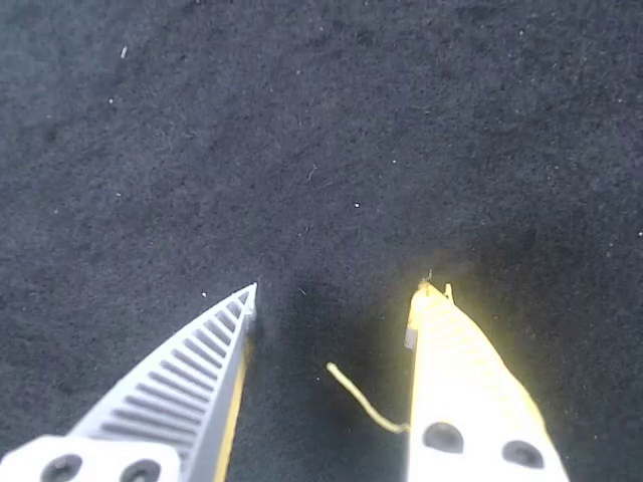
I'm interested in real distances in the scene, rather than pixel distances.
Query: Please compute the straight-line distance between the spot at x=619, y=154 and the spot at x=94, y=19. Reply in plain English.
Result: The distance is about 17.2 centimeters.
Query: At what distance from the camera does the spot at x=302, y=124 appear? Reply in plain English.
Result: Maybe 14.4 centimeters.
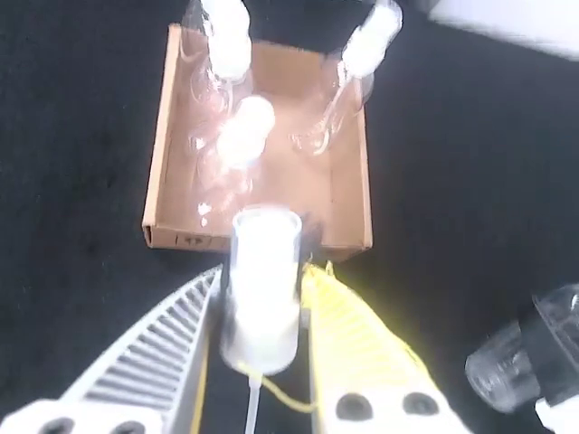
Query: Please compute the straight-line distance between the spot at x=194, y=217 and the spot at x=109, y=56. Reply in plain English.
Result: The distance is about 15.9 centimeters.
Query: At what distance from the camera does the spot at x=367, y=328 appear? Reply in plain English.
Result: Maybe 9.8 centimeters.
